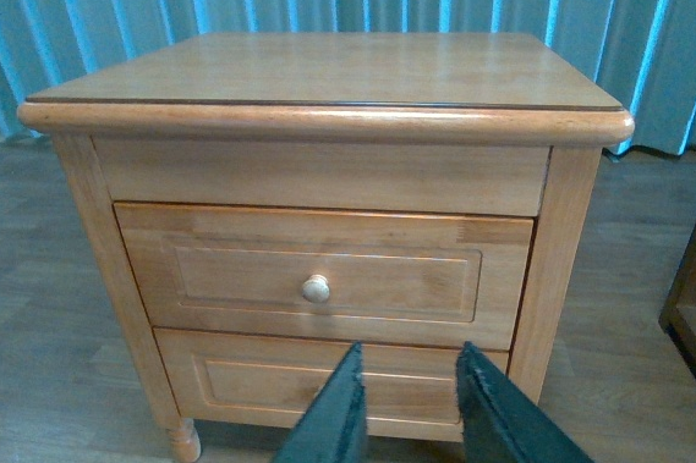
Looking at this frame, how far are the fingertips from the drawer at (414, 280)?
34.1 cm
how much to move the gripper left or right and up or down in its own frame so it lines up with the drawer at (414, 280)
right by 3.8 cm and down by 17.8 cm
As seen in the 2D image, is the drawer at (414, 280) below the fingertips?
no
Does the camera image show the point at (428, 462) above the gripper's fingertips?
no
